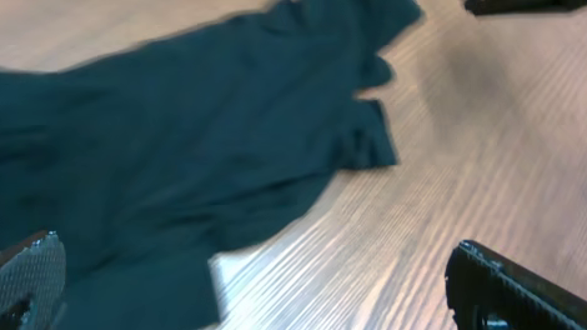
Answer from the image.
gap fingertips the black fabric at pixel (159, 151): 276 millimeters
